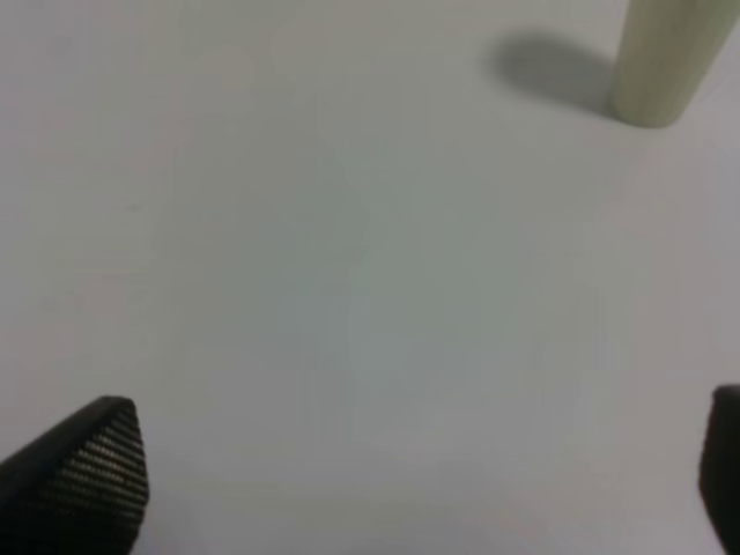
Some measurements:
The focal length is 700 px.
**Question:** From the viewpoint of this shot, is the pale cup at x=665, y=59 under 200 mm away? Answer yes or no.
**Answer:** no

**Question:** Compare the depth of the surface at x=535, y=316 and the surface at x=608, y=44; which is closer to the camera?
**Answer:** the surface at x=535, y=316

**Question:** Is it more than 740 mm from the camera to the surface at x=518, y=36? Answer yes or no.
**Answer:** no

